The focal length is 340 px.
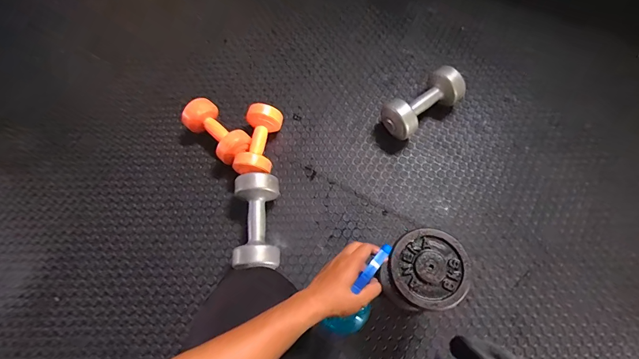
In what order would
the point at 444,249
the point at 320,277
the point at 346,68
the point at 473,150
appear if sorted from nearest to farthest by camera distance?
the point at 320,277, the point at 444,249, the point at 473,150, the point at 346,68

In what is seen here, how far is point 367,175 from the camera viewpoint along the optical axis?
811mm

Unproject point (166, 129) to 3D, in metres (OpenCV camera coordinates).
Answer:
(-0.387, -0.127, 0.879)

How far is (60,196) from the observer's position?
801mm

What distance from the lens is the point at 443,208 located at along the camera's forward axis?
0.778 m

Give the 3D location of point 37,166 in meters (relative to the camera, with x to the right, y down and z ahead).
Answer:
(-0.667, -0.031, 0.829)

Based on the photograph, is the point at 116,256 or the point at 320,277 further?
the point at 116,256

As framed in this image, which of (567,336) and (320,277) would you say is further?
(567,336)

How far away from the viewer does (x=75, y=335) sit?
705mm

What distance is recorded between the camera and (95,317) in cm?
71.5

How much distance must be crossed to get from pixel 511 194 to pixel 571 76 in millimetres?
397

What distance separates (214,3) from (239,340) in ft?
4.286

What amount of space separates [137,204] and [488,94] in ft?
2.990

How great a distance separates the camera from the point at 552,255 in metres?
0.725

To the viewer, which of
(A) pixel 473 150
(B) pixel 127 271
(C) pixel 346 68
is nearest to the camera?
(B) pixel 127 271

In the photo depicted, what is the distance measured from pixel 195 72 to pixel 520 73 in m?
0.867

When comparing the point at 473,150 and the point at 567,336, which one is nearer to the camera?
the point at 567,336

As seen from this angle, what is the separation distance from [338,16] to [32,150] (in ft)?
2.912

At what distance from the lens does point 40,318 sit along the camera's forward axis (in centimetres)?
71.6

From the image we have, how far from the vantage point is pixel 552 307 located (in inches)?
27.16

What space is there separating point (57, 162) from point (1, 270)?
0.850ft

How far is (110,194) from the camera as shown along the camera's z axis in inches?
31.84

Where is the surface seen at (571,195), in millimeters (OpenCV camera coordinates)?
(591, 38, 768)
